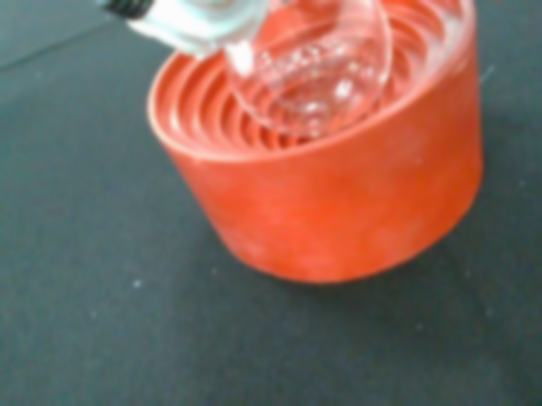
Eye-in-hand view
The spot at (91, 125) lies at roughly 0.27 m from the camera.
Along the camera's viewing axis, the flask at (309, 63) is 0.14 m out.
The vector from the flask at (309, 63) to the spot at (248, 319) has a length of 0.08 m.
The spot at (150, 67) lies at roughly 0.29 m from the camera.
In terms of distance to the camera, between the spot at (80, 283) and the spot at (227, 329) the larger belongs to the spot at (80, 283).
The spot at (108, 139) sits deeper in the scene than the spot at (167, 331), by 0.09 m.
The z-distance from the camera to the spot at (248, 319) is 0.15 m.
